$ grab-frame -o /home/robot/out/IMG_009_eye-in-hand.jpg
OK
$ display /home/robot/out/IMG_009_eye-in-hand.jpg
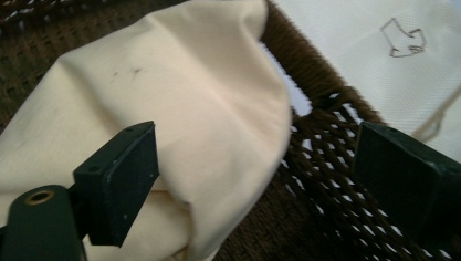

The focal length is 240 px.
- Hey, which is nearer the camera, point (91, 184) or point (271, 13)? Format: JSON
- {"value": "point (91, 184)"}
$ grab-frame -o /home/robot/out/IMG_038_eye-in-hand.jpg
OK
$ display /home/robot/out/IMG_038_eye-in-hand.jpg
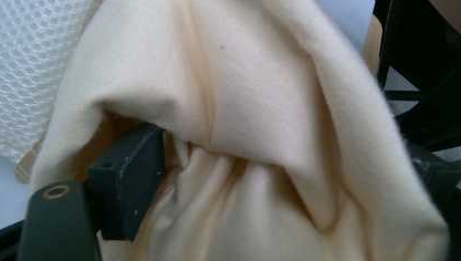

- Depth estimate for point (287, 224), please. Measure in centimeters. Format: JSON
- {"value_cm": 8.1}
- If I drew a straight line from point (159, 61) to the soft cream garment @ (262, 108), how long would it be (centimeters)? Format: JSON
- {"value_cm": 4.0}
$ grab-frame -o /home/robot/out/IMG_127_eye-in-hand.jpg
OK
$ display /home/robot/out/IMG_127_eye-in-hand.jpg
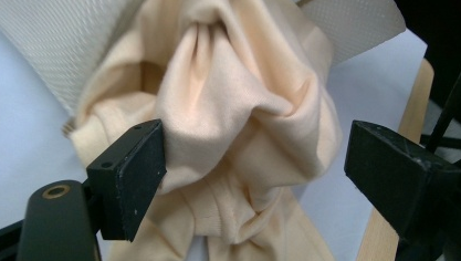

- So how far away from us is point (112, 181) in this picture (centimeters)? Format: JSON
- {"value_cm": 6.5}
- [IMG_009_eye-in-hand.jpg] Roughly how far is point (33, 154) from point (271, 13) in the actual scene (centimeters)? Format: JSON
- {"value_cm": 22.1}
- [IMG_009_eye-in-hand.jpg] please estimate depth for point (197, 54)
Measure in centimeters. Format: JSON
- {"value_cm": 21.6}
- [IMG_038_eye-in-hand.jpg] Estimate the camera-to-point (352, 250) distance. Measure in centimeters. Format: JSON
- {"value_cm": 7.7}
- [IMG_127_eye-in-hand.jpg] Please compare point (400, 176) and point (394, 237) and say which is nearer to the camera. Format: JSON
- {"value": "point (400, 176)"}
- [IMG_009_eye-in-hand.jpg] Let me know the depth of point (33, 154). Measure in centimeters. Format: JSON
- {"value_cm": 18.0}
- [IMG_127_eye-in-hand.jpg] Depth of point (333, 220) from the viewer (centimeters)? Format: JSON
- {"value_cm": 18.6}
